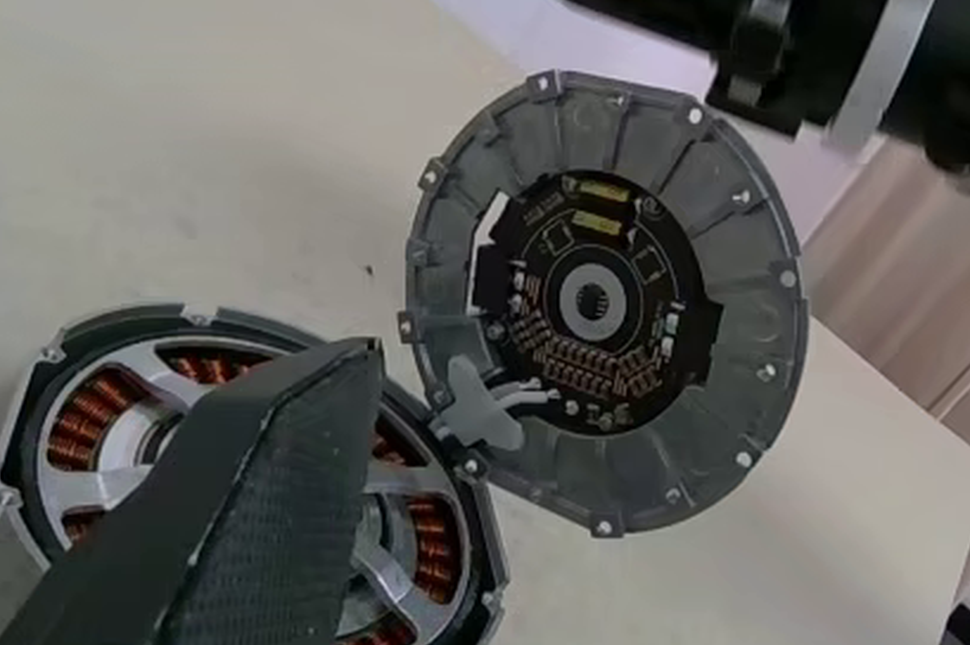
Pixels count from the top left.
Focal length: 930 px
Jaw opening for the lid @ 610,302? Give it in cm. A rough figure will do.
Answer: approx. 8 cm
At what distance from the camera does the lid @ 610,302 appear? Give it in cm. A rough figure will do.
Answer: approx. 17 cm
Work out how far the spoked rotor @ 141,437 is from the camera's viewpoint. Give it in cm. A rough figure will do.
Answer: approx. 17 cm
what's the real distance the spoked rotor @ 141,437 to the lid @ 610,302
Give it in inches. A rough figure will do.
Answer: approx. 4 in
